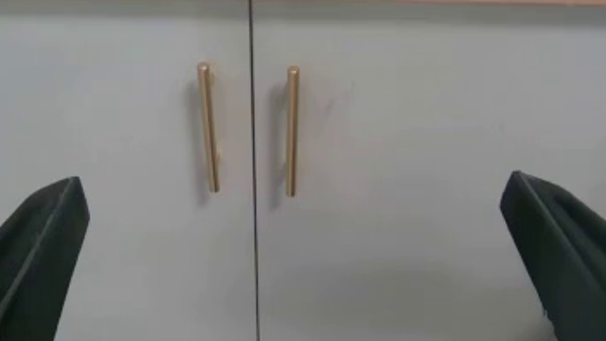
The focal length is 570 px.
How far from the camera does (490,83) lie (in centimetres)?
54.6

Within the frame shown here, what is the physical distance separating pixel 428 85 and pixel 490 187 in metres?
0.152

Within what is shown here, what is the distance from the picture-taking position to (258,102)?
55.7 centimetres

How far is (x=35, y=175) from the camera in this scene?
611 millimetres

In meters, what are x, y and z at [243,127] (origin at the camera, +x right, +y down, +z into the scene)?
(-0.062, -0.043, 0.574)

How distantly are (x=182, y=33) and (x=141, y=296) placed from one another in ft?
1.304

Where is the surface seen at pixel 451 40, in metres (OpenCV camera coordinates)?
(0.130, -0.113, 0.516)

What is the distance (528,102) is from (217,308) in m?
0.469

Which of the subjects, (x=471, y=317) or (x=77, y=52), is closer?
(x=77, y=52)

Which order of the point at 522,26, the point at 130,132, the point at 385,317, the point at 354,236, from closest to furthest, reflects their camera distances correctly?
1. the point at 522,26
2. the point at 130,132
3. the point at 354,236
4. the point at 385,317

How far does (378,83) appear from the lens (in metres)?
0.544

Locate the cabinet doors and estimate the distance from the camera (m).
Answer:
[399,160], 0.602 m

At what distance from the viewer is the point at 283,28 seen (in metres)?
0.509

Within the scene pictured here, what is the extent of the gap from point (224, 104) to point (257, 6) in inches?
4.21

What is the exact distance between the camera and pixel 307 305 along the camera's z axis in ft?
2.483

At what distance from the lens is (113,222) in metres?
0.658

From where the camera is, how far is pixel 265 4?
0.494 meters

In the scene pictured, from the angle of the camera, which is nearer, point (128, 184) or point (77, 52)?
point (77, 52)
